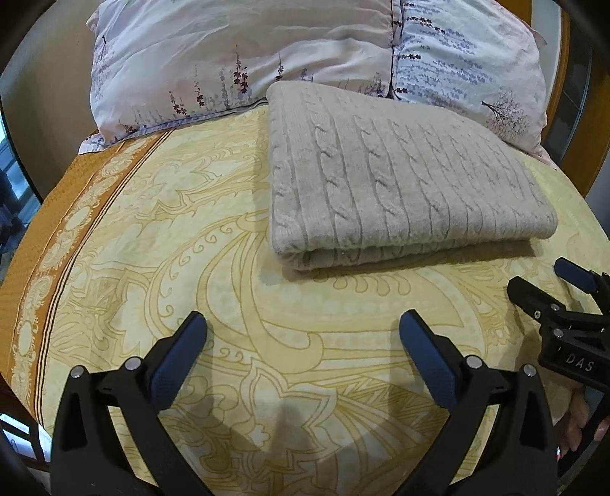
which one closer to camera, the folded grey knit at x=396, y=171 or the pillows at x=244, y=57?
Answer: folded grey knit
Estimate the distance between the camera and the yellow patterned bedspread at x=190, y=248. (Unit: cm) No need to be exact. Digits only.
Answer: 14
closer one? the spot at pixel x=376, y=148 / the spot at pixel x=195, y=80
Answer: spot at pixel x=376, y=148
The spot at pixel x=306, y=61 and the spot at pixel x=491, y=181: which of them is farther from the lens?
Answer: spot at pixel x=306, y=61
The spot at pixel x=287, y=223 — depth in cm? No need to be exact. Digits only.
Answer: 11
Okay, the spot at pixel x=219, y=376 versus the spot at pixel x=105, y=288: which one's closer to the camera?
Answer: spot at pixel x=219, y=376
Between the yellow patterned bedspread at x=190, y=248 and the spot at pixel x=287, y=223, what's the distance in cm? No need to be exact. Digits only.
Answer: 7
